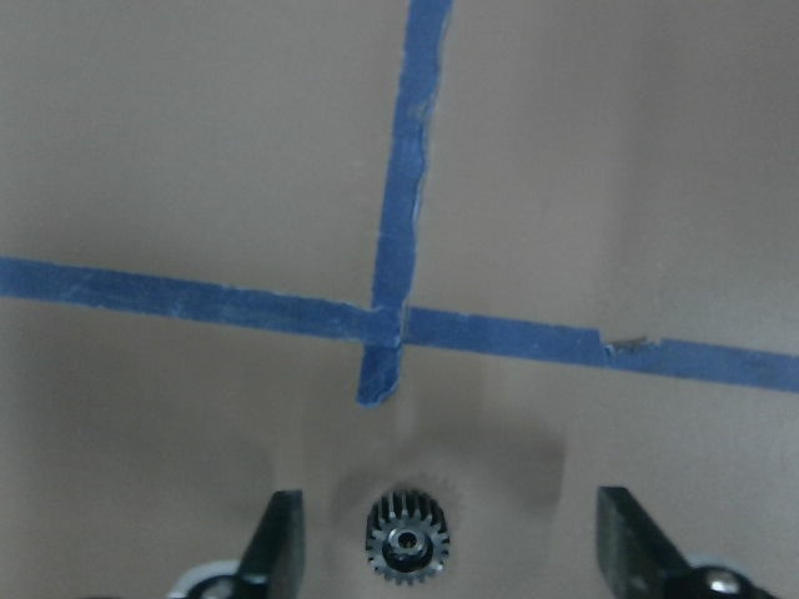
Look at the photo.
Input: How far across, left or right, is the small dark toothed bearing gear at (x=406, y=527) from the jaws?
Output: For the fingers to line up with the small dark toothed bearing gear at (x=406, y=527), the hand should shift 0.4 inches left.
